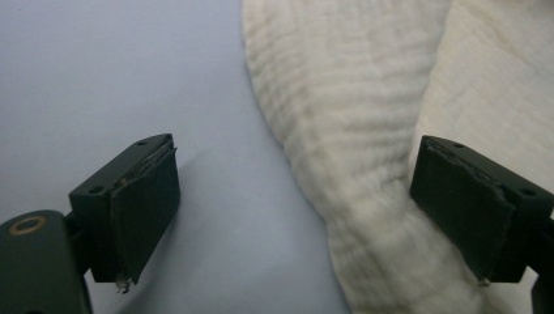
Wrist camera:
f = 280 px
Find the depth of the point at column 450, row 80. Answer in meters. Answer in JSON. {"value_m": 0.116}
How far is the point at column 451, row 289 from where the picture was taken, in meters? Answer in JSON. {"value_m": 0.076}
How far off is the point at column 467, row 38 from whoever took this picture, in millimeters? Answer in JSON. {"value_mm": 132}
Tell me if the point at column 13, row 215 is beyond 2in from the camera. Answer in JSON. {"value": true}
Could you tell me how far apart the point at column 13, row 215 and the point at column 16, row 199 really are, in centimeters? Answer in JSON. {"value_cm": 0.6}
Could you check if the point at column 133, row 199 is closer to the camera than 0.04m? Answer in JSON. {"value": false}
